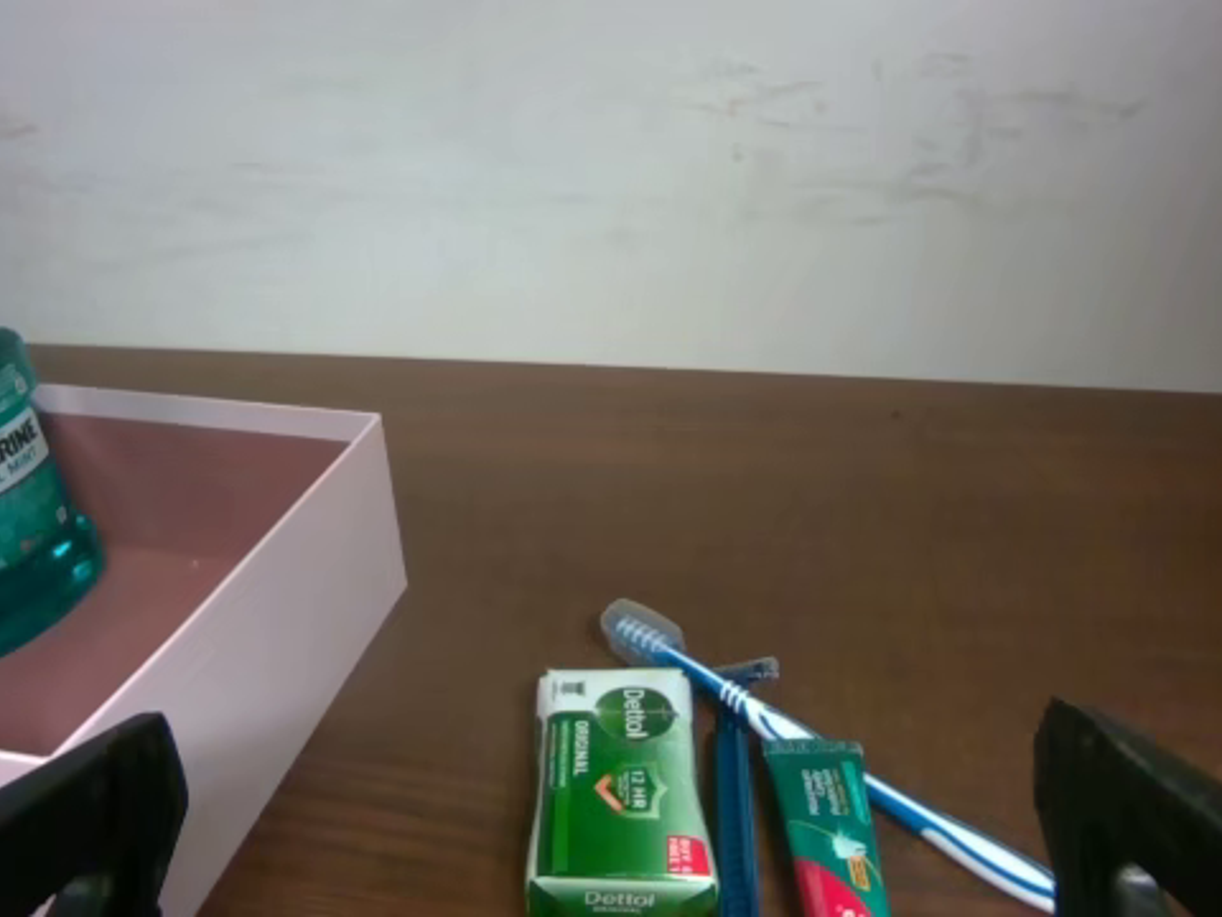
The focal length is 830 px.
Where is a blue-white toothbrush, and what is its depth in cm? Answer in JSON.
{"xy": [645, 638], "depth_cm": 33.1}
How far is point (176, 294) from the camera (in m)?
0.657
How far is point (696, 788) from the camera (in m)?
0.286
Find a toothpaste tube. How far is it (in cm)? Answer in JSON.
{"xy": [815, 765], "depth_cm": 28.1}
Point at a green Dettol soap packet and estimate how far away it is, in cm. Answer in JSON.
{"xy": [622, 862], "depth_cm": 23.7}
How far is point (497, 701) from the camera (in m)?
0.333
